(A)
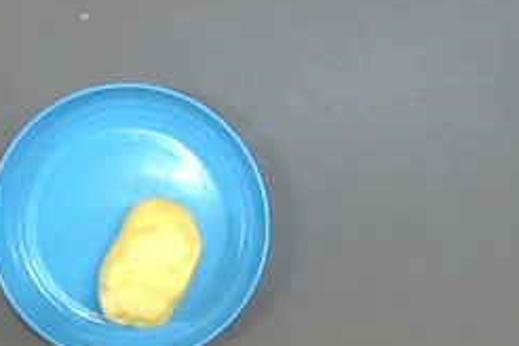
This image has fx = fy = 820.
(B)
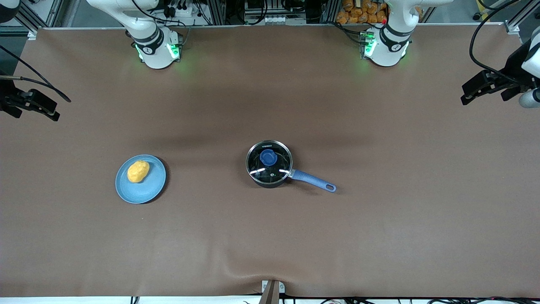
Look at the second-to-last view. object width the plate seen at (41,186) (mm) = 199
